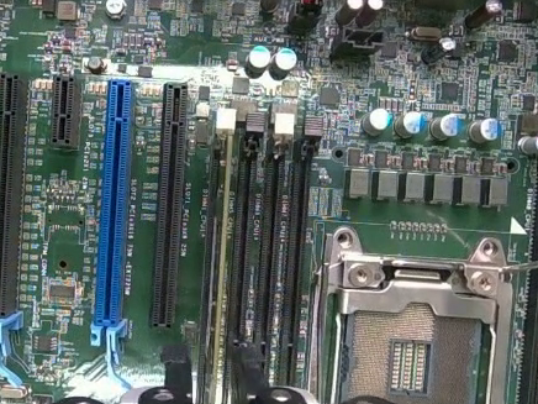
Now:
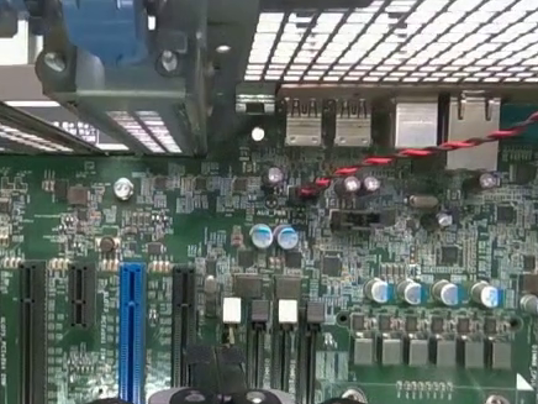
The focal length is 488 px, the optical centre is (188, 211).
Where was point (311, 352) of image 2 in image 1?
[305, 184]
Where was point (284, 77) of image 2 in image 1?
out of view
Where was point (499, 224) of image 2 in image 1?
[500, 62]
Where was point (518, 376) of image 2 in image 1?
[513, 219]
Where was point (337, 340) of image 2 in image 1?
[332, 175]
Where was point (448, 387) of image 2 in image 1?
[442, 228]
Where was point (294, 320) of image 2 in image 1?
[290, 134]
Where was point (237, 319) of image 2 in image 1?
[231, 128]
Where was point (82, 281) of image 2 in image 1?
[67, 93]
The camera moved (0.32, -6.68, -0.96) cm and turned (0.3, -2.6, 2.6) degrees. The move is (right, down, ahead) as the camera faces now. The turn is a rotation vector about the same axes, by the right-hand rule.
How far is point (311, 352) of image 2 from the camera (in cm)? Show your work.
Same point in image 1: (305, 184)
Lens distortion: small
With the camera's turn undone = (305, 184) rotated by (-0.3, 2.6, -2.6) degrees = (327, 180)
Disparity in y = 180 − 352 = -172 px
Pixels from centre = 180 − 211 = -31 px
Depth = (focal length × move down − pixels from centre × move ahead) ÷ disparity = (488 × (-6.68) − (-31) × (-0.96)) ÷ (-172) = (-3259.84 − 29.76) ÷ (-172) = -3289.6 ÷ (-172) = 19.1 cm
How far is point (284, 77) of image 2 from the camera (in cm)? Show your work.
Same point in image 1: out of view, so can't triangulate
Estimated depth ≈ 15.0 cm
